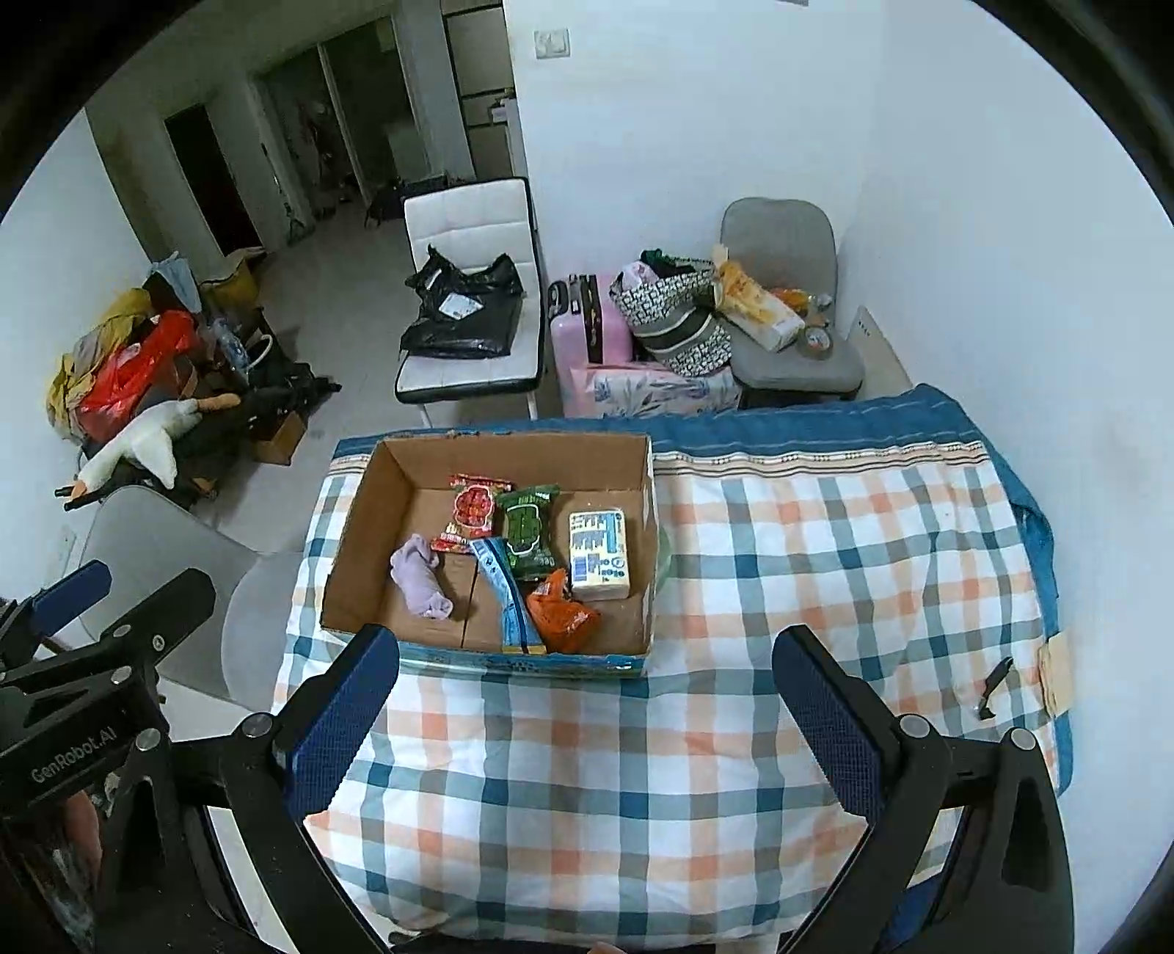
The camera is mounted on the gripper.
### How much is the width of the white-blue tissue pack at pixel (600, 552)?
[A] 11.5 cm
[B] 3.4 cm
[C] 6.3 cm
[C]

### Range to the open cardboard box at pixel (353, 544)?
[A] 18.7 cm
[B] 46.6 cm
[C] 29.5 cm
[B]

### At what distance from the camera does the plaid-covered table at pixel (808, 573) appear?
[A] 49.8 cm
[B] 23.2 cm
[A]

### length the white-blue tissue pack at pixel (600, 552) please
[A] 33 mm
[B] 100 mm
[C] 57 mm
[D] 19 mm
[B]

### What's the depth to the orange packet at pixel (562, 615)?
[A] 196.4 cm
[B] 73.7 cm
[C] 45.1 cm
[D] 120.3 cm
[C]

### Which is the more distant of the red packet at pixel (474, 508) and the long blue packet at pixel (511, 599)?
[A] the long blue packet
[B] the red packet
[B]

